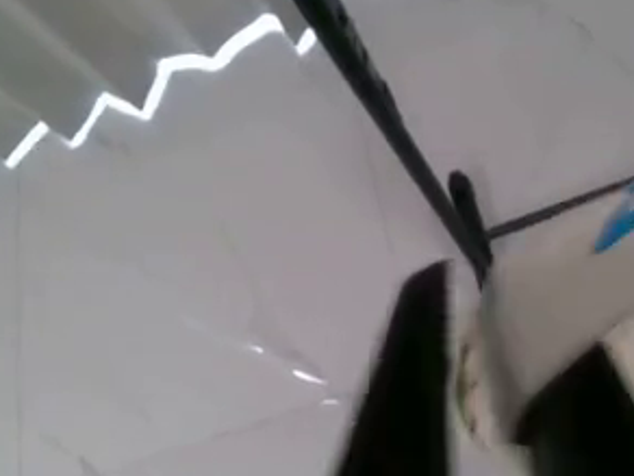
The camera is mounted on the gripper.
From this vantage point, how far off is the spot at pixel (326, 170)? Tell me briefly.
Depth: 1.34 m.

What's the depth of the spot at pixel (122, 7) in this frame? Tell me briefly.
About 1.37 m.

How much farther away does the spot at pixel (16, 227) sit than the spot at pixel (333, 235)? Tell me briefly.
The spot at pixel (16, 227) sits 0.25 m further back.

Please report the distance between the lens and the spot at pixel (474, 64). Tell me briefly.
The camera is 1.30 m from the spot at pixel (474, 64).

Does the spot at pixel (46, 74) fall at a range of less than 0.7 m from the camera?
no

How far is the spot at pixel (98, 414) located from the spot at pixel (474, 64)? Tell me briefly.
Roughly 0.94 m in a straight line.

